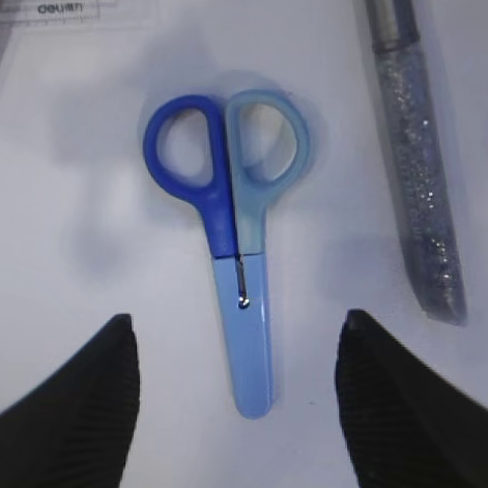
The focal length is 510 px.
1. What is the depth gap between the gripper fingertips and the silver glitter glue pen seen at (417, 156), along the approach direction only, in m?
0.053 meters.
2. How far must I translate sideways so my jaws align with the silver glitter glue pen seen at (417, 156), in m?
Right by 0.058 meters.
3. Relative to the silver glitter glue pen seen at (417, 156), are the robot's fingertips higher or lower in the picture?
Lower.
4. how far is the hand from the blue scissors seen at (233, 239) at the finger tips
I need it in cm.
5.5 centimeters.
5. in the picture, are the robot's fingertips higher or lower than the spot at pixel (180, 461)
Higher.
